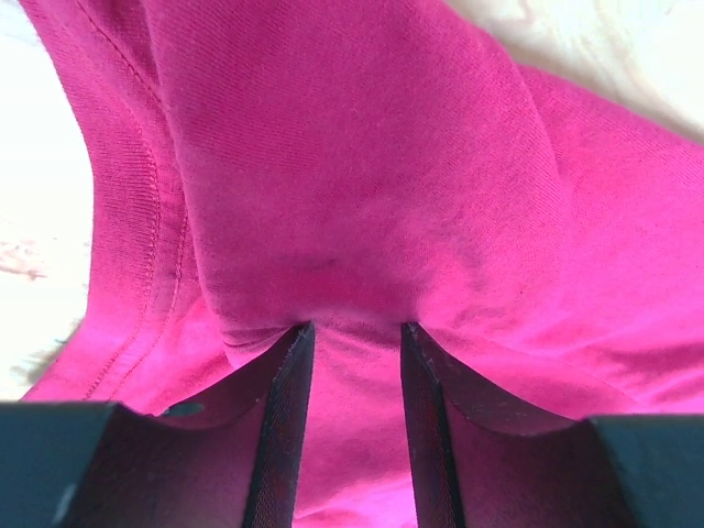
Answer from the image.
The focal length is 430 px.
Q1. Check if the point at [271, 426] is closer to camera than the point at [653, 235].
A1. yes

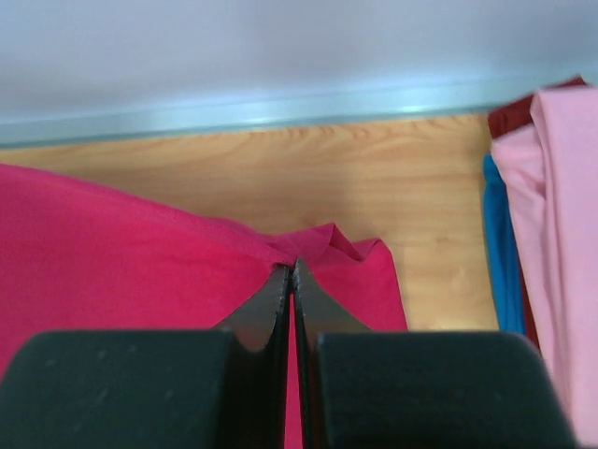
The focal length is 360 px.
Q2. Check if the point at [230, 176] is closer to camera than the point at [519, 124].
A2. no

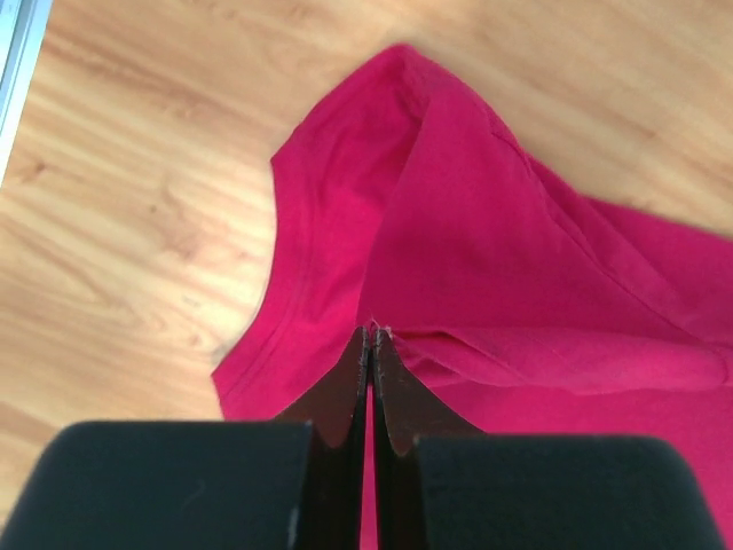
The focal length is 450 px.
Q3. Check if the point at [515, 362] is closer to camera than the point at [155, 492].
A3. no

